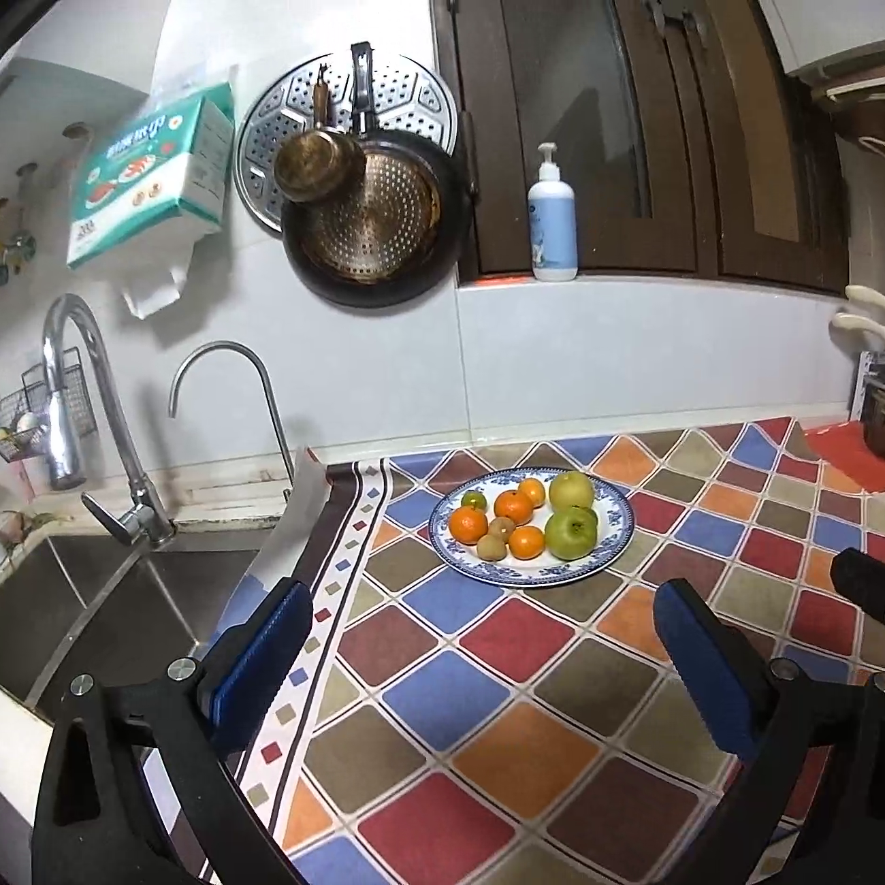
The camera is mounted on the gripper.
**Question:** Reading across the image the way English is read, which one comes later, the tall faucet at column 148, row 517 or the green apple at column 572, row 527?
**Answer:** The green apple

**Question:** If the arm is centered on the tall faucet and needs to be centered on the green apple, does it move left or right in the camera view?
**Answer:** Right

